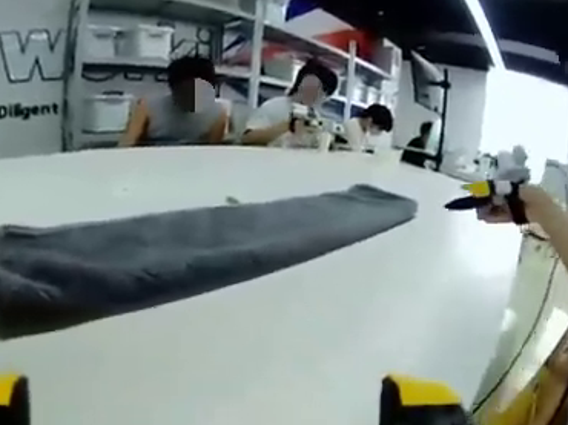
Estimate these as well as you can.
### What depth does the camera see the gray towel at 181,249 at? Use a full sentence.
The image puts the gray towel at 181,249 at a depth of 0.310 metres.

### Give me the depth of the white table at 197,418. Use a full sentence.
The white table at 197,418 lies at roughly 0.146 metres from the camera.

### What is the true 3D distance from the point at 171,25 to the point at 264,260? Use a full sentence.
The point at 171,25 and the point at 264,260 sit about 2.899 metres from each other.

